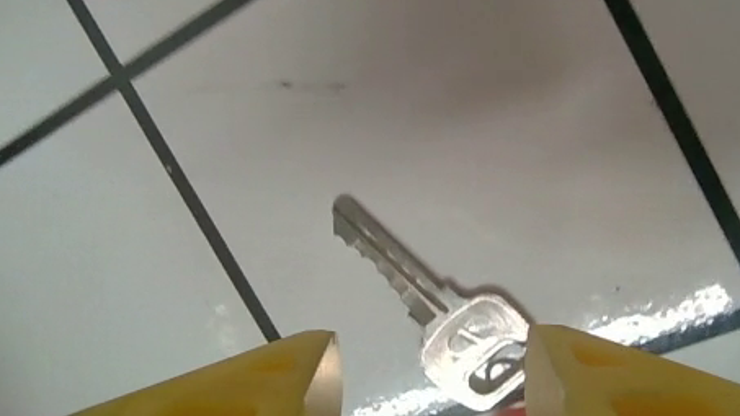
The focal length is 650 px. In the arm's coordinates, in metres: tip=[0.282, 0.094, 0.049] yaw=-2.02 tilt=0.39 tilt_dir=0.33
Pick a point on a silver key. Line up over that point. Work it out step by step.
Silver key: at (474, 335)
Spot straight below the gripper: (484, 254)
Error right in the picture: about -0.002 m
Error up in the picture: about -0.018 m
Picture right, in the arm's axes = (cos(yaw), sin(yaw)) = (cos(-2.02), sin(-2.02)) = (-0.434, -0.901)
Picture up, in the arm's axes = (-sin(yaw), cos(yaw)) = (0.901, -0.434)
Move = error right * picture right + error up * picture up = -0.002 * (-0.434, -0.901) + (-0.018) * (0.901, -0.434) = (-0.015, 0.010) m
Target = tip + move = (0.282, 0.094) + (-0.015, 0.010) = (0.267, 0.104) m
Distance to move = sqrt((-0.015)^2 + 0.010^2) = 0.018 m
Lined up before the move (within 0.02 m)? 0.018 < 0.02, so yes
